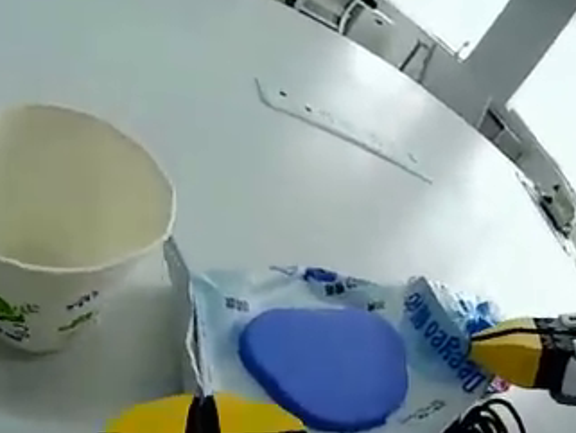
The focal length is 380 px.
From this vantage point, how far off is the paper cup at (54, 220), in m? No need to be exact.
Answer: It's roughly 0.12 m from the lens.
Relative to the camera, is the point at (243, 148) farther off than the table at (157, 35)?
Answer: no
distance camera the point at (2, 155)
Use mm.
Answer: It's about 97 mm away.
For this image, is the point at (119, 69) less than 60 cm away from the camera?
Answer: yes
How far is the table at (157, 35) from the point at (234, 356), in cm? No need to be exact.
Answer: I'd say 35 cm.
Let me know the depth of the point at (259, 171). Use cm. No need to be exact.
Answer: Close to 29 cm.
